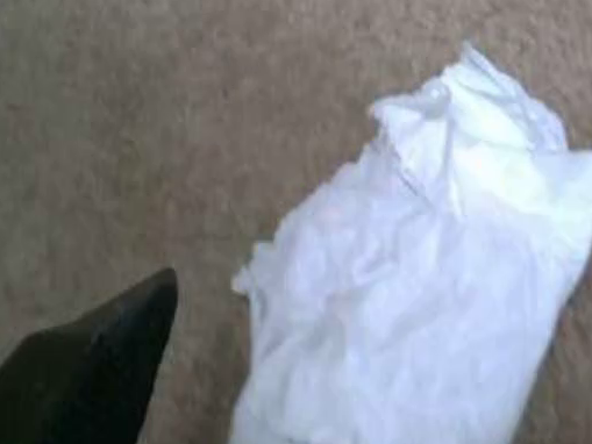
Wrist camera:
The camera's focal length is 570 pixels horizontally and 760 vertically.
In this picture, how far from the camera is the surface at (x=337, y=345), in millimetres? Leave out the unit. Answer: 110
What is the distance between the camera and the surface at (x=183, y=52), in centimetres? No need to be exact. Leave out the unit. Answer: 18
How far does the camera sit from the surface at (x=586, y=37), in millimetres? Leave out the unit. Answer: 169
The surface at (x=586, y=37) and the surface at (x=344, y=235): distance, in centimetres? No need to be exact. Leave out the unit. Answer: 10
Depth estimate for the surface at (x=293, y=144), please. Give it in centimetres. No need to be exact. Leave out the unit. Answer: 16
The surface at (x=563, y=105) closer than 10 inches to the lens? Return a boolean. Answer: True
